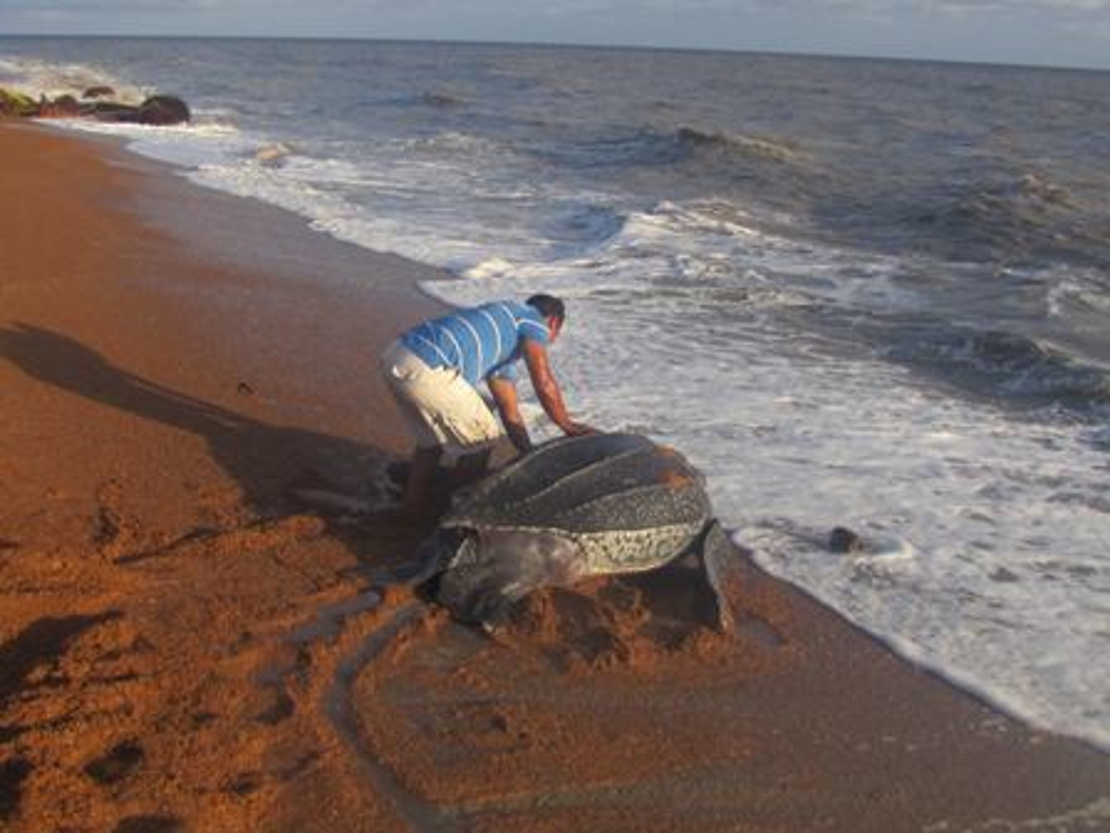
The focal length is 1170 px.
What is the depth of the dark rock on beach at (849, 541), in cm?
482.4
